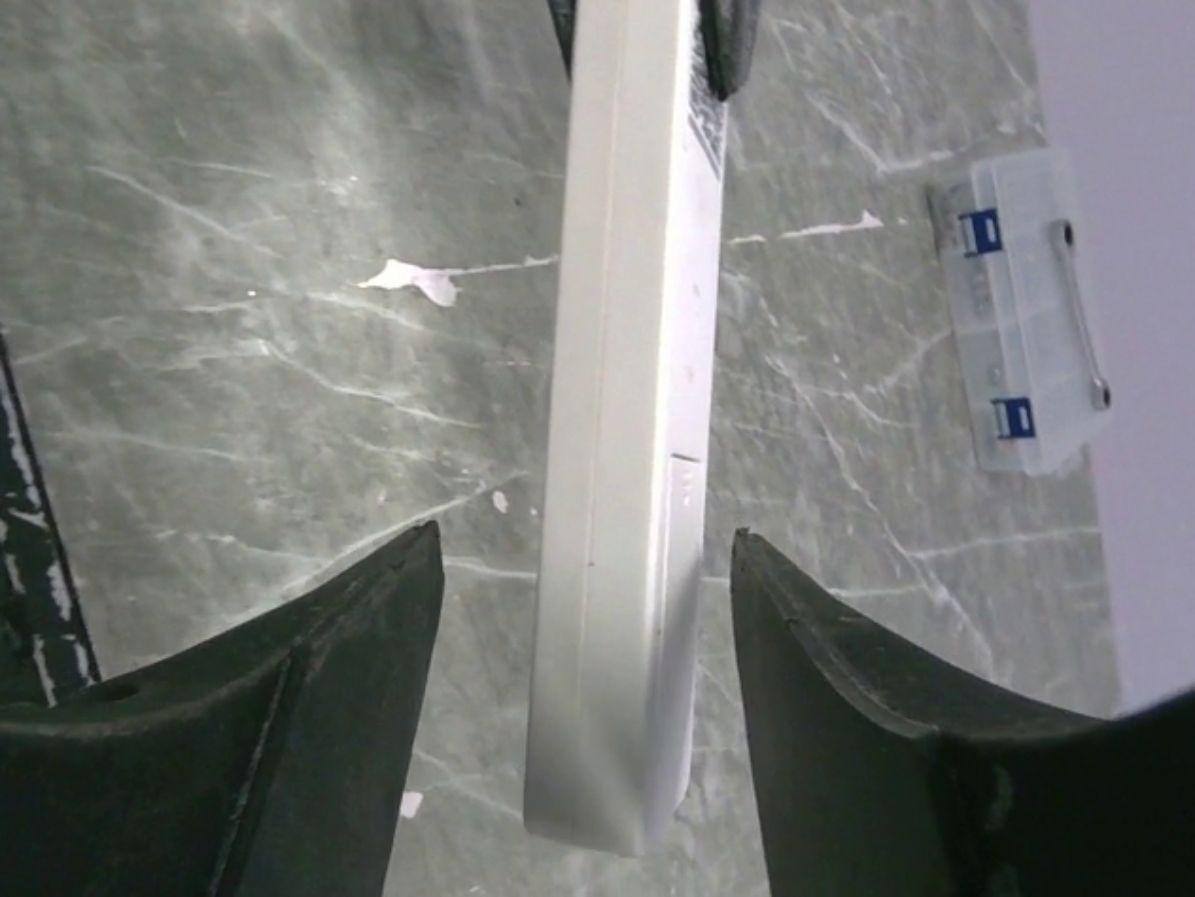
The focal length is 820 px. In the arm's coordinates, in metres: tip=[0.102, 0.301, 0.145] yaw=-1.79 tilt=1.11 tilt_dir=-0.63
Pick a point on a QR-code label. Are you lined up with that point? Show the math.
QR-code label: at (708, 110)
Spot straight below the gripper: (582, 545)
Error right in the image ≈ 0.006 m
Error up in the image ≈ 0.074 m
Image right, in the arm's axes = (cos(yaw), sin(yaw)) = (cos(-1.79), sin(-1.79)) = (-0.217, -0.976)
Image up, in the arm's axes = (-sin(yaw), cos(yaw)) = (0.976, -0.217)
Move = error right · image right + error up · image up = 0.006 · (-0.217, -0.976) + 0.074 · (0.976, -0.217) = (0.071, -0.022) m
Target = tip + move = (0.102, 0.301) + (0.071, -0.022) = (0.173, 0.279) m
Distance to move = √(0.071² + (-0.022)²) = 0.074 m
Lined up (within 0.02 m)? 0.074 ≥ 0.02, so no
